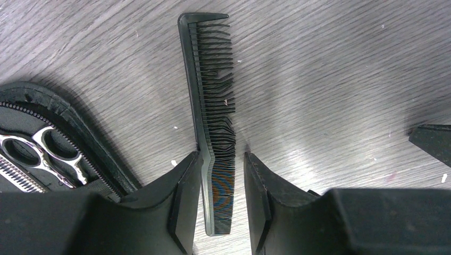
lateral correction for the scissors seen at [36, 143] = left
